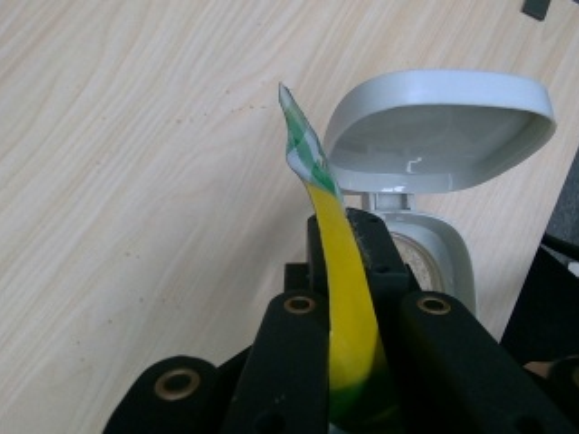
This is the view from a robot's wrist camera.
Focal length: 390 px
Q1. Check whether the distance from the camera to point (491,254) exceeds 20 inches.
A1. No

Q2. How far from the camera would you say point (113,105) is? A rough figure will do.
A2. 0.29 meters

